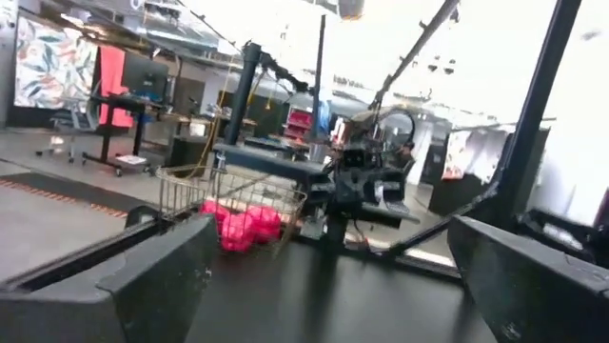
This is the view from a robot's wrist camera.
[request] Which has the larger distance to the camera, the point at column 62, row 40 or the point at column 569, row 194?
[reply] point at column 62, row 40
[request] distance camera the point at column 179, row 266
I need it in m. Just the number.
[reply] 0.08
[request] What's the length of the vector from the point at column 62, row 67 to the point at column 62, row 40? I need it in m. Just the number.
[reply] 0.39
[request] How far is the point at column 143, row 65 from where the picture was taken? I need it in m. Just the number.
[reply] 4.10
